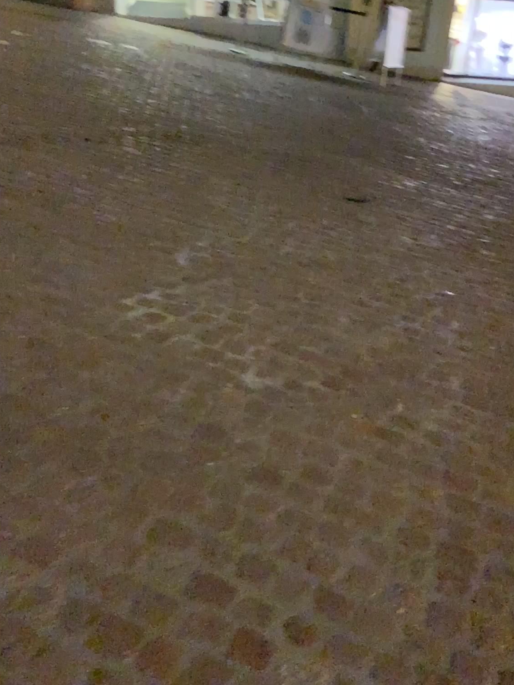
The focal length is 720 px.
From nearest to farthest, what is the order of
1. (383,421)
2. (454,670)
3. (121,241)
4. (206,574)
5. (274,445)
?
(454,670), (206,574), (274,445), (383,421), (121,241)

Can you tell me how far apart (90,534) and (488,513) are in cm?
106

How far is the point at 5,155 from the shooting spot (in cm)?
422

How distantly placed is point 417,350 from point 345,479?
939 mm

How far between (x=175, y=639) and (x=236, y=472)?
565 mm

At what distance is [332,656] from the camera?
1.50 meters

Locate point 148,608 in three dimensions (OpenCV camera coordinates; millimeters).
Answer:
(-228, 560, 1547)

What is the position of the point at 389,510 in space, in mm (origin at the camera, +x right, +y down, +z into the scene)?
(357, 449, 1936)

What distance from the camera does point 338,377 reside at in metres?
2.53

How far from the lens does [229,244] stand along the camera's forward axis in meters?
3.53

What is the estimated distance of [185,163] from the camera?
472 centimetres

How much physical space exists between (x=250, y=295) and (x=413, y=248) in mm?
1350

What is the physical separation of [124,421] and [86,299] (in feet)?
2.66

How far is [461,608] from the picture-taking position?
1.66 metres

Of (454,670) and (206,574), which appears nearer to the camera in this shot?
(454,670)

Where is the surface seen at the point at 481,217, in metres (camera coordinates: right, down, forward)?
(1.52, -0.85, 4.80)

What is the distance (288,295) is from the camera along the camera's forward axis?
10.1ft

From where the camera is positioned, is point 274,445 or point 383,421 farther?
point 383,421

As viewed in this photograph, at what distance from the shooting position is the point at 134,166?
4.46 m

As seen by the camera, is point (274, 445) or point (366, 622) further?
point (274, 445)

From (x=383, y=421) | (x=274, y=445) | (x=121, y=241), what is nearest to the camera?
(x=274, y=445)

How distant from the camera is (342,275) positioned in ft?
11.2

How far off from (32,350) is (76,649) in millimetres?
1170
